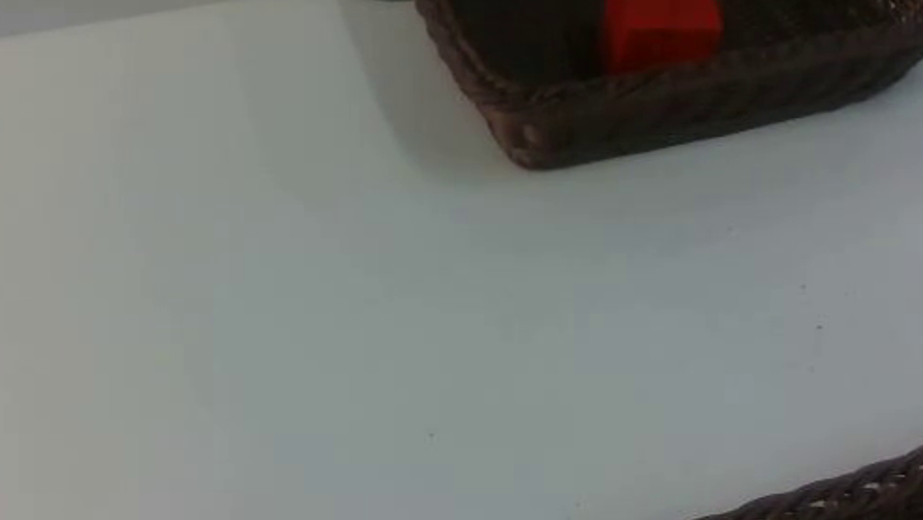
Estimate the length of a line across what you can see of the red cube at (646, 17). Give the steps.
Physical span ≈ 5.8 cm
Opposite edges: (605, 17), (721, 17)
Span in pixels = 721 - 605 = 116 px
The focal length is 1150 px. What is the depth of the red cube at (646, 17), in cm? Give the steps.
Distance from the camera = focal length × physical span / span in pixels = 1150 × 5.8 / 116 = 57.5 cm
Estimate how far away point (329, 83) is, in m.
0.652
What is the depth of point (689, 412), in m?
0.517
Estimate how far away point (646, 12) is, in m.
0.580
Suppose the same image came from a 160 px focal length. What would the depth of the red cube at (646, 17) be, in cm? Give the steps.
Distance from the camera = focal length × physical span / span in pixels = 160 × 5.8 / 116 = 8.0 cm
